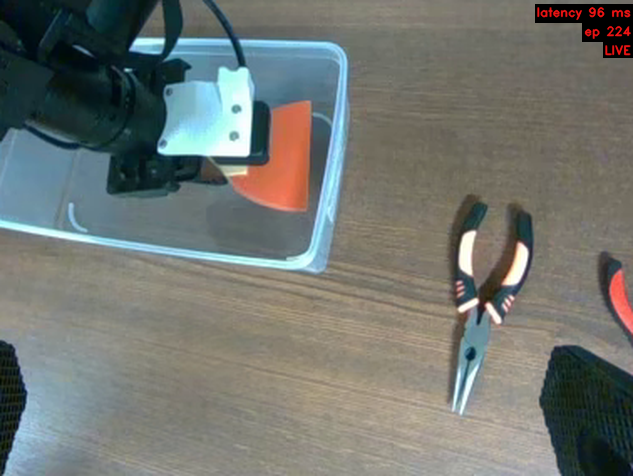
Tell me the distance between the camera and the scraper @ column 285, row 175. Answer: 18.3 inches
